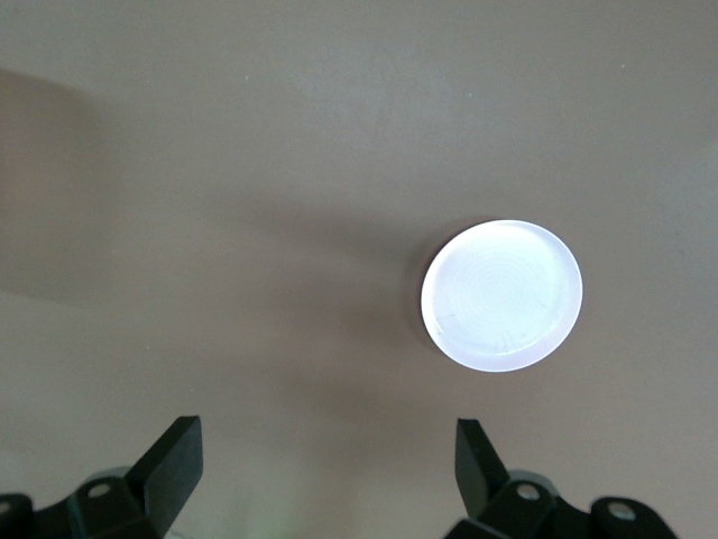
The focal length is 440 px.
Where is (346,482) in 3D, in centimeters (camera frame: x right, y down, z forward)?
(-2.2, 29.4, 60.3)

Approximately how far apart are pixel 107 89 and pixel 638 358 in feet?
2.329

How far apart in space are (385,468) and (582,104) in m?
0.514

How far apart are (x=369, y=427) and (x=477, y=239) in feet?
0.934

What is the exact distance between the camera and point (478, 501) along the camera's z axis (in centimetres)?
12.0

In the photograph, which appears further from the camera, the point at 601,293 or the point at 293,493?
the point at 293,493

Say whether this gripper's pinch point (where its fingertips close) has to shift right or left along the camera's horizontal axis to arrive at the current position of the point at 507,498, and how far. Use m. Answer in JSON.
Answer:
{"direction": "right", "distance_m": 0.046}

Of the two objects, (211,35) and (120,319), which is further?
(120,319)

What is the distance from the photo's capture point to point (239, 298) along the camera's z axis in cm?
53.8

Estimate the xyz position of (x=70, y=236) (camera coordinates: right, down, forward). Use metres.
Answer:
(-0.356, -0.043, 0.525)

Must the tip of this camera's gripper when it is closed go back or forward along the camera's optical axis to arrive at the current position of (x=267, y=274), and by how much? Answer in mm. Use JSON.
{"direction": "forward", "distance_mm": 366}

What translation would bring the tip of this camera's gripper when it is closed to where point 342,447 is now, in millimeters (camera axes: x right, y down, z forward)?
(-15, 180, 425)

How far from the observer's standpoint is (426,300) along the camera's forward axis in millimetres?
521

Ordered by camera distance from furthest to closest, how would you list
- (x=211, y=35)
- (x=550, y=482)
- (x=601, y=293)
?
1. (x=550, y=482)
2. (x=601, y=293)
3. (x=211, y=35)

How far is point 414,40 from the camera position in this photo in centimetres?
45.9

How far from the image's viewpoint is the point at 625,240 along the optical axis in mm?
505

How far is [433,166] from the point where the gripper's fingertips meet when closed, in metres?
0.383

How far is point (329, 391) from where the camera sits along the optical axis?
0.568 meters

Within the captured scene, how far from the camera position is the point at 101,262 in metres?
0.532

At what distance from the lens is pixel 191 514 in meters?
0.626

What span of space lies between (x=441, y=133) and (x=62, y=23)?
42.8 cm

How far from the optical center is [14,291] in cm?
54.5

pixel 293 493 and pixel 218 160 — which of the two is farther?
pixel 293 493

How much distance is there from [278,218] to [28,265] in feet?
1.062

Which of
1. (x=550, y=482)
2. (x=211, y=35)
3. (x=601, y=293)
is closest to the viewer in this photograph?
(x=211, y=35)

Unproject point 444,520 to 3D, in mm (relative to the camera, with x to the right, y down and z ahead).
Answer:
(118, 356, 615)

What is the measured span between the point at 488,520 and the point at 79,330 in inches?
23.92
